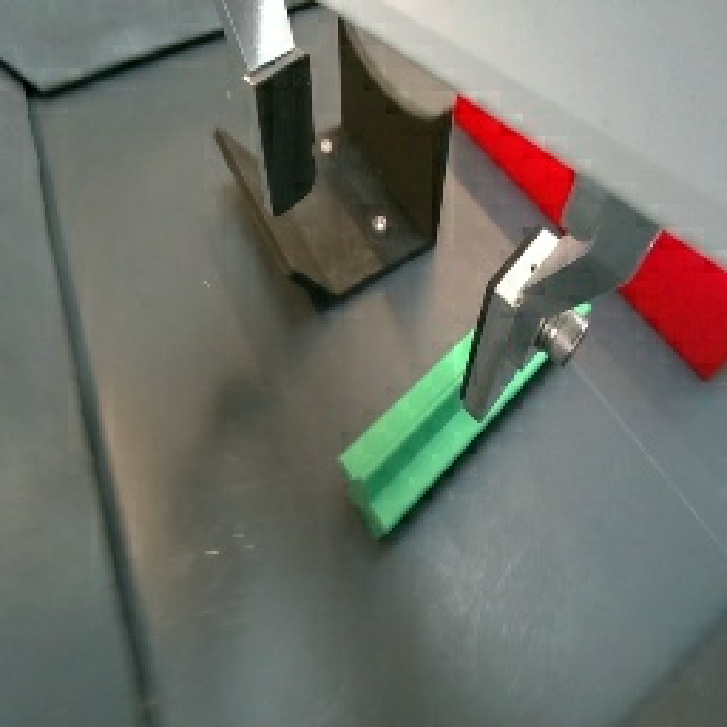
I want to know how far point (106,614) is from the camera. about 7.3 inches
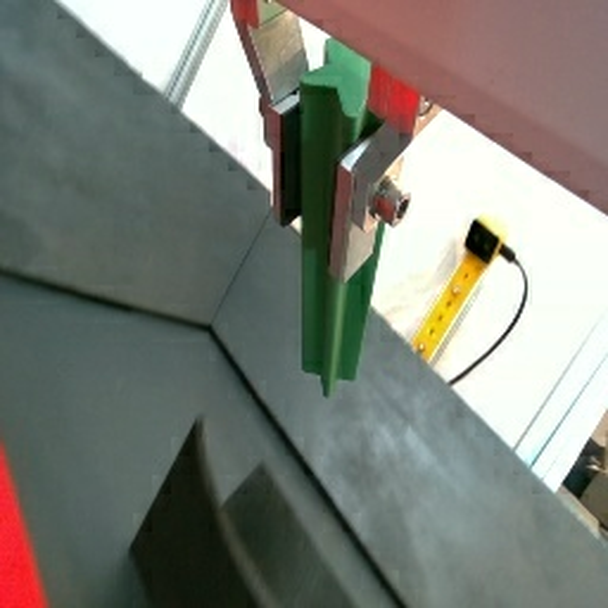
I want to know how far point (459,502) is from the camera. about 15.6 inches
